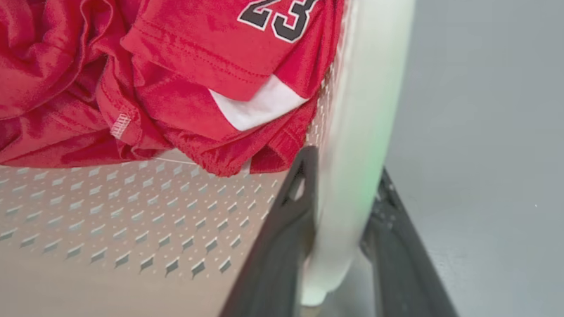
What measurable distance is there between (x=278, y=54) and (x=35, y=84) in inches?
5.13

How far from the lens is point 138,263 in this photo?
180 mm

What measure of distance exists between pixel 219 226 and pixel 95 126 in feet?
0.319

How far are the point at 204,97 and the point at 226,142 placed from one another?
0.027m

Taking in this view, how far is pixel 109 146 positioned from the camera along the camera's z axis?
0.778 feet

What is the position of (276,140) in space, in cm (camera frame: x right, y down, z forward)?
(-0.3, -1.1, 20.2)

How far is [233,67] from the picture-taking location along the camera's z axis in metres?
0.179

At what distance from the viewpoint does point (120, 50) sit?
0.197m

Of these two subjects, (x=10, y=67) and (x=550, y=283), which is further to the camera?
(x=550, y=283)

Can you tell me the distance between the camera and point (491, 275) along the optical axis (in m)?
0.308

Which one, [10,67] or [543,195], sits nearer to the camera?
[10,67]

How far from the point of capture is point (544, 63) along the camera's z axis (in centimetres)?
27.3

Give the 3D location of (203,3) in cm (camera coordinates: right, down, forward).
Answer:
(-4.0, -7.9, 17.9)

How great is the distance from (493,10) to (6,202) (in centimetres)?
37.3

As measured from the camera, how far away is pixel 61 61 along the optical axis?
196 mm

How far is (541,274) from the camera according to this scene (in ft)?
0.978

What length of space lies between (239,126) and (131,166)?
0.090 meters

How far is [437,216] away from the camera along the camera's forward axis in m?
0.310

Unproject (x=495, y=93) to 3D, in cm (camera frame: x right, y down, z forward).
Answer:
(19.0, -5.8, 28.6)

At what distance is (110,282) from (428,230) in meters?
0.255

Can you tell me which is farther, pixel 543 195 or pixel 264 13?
pixel 543 195
